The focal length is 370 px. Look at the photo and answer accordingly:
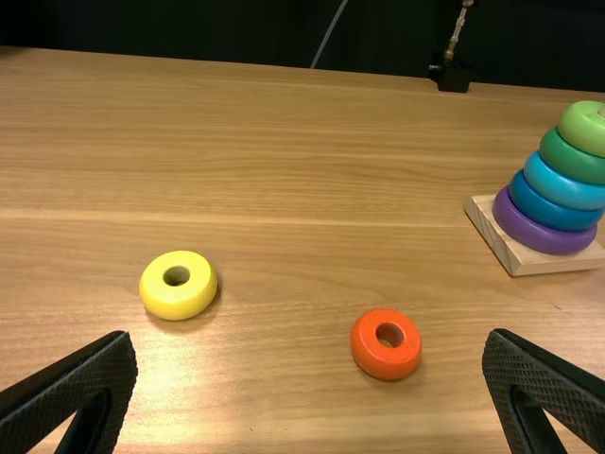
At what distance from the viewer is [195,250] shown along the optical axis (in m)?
0.279

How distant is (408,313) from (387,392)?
6.0cm

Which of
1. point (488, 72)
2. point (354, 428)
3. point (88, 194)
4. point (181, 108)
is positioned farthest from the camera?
point (488, 72)

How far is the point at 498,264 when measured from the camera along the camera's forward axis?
300mm

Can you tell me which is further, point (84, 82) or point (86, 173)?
point (84, 82)

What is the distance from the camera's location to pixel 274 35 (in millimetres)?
561

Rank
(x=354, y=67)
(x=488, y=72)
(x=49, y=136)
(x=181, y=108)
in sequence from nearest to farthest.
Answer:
(x=49, y=136) → (x=181, y=108) → (x=354, y=67) → (x=488, y=72)

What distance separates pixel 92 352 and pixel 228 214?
244mm

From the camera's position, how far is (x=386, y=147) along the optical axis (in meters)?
0.419

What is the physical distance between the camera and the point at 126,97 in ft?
1.457

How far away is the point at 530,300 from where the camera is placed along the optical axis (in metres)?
0.275

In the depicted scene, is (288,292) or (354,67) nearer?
(288,292)

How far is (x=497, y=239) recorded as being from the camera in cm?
30.3

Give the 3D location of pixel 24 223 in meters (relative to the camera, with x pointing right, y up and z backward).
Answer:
(-0.216, 0.001, -0.281)

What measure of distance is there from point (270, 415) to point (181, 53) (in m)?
0.543

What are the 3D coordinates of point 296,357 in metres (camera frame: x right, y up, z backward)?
(-0.006, -0.080, -0.224)

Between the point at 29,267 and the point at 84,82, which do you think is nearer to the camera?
the point at 29,267

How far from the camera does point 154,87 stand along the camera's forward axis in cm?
47.1

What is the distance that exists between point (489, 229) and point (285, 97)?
30.5cm

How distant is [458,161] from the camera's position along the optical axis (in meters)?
0.414

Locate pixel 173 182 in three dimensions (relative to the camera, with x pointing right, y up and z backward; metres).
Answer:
(-0.120, 0.039, -0.336)

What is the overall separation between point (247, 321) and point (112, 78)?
16.16 inches

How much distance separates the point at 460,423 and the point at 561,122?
8.27 inches
